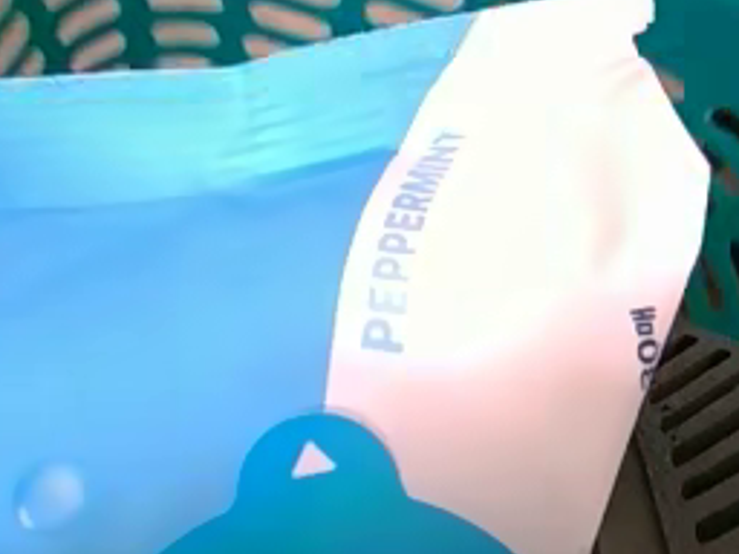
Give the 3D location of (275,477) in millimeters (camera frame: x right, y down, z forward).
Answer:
(-7, 15, 85)

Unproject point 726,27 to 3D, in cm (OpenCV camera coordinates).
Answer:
(9.2, -6.4, 28.7)

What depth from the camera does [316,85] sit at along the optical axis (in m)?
0.098

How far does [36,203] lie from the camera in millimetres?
95

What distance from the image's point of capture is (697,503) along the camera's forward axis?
87 mm

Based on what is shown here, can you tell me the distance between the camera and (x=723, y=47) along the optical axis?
0.962 ft

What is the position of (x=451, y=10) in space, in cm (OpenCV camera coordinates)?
(2.4, -7.7, 32.3)

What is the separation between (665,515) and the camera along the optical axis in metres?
0.087

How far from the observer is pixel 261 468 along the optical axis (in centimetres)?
8.5

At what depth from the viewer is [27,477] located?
0.084m

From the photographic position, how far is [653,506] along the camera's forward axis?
0.290 ft

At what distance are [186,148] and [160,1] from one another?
0.858ft

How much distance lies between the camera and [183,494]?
84 mm
